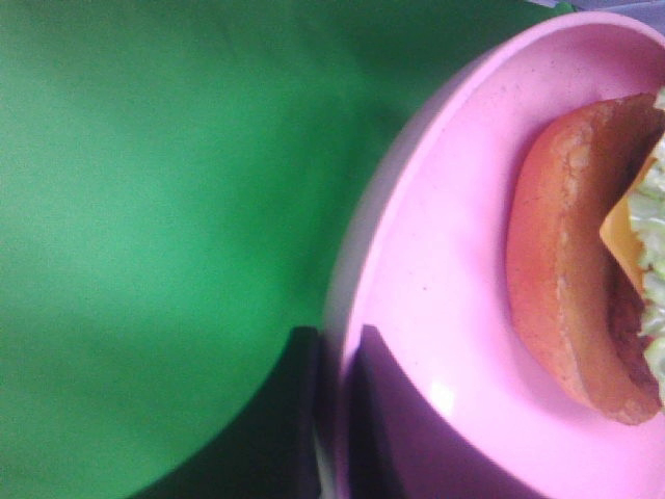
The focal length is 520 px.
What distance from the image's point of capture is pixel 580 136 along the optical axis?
16.3 cm

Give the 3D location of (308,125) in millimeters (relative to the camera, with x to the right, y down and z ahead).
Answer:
(-11, -48, 235)

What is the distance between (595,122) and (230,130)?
13.4 cm

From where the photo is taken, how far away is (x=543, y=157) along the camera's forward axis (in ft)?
0.557

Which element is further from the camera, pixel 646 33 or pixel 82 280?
pixel 82 280

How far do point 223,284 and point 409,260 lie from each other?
10.5 centimetres

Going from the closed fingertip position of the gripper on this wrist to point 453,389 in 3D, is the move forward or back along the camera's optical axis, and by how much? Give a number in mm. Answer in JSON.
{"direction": "forward", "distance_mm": 42}

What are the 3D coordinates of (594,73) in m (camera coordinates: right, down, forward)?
(0.085, -0.051, 0.171)

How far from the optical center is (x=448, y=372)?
0.531 feet

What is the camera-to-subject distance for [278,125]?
0.744 ft

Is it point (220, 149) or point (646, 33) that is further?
point (220, 149)

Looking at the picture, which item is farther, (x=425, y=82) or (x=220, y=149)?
(x=425, y=82)

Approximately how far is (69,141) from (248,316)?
0.104 meters

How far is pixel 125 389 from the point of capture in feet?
0.692

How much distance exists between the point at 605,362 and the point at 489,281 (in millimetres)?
43

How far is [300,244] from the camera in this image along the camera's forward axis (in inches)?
9.68

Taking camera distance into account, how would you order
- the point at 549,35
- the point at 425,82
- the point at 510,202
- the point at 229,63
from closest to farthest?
1. the point at 549,35
2. the point at 510,202
3. the point at 229,63
4. the point at 425,82

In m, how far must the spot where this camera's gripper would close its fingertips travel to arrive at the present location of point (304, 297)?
0.133

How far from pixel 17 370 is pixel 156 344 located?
0.160 feet

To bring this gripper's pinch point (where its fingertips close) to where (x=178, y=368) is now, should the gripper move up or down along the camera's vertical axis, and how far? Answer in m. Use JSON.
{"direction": "down", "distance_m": 0.028}

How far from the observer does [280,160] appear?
0.231m

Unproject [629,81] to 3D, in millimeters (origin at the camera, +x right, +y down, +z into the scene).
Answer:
(101, -51, 179)

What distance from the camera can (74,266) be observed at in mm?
190

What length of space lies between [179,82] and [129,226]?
0.058 m

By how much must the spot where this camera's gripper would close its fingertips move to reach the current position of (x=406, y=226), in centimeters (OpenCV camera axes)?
(2.1, -3.3, 2.5)

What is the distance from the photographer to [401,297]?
148mm

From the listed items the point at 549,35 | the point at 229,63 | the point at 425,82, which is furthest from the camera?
the point at 425,82
